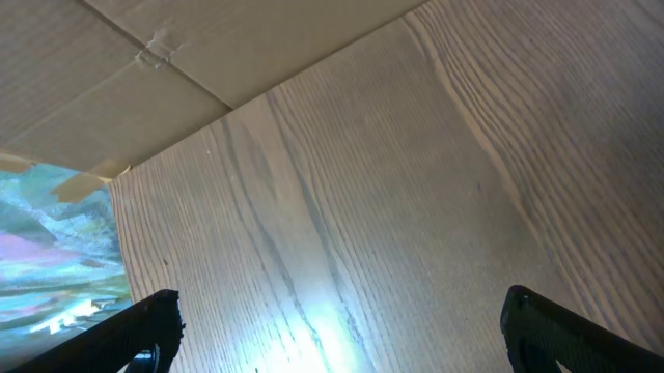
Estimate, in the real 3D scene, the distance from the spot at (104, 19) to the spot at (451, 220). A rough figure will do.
35 cm.
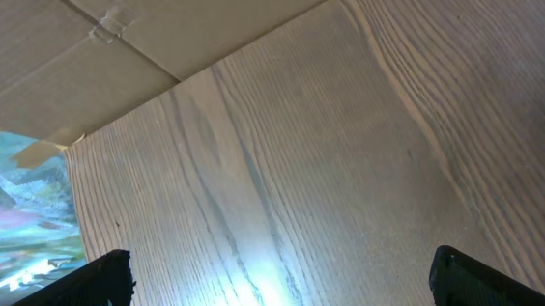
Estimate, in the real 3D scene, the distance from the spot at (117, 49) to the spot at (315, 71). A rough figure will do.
23 cm.
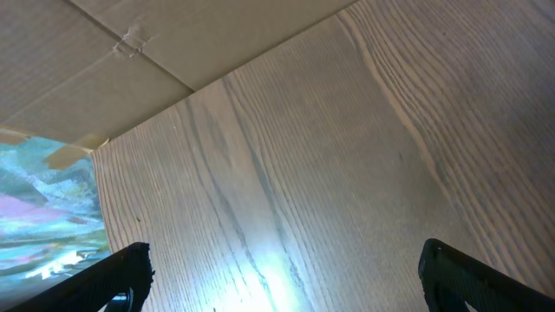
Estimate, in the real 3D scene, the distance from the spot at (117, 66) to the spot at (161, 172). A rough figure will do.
16 cm.
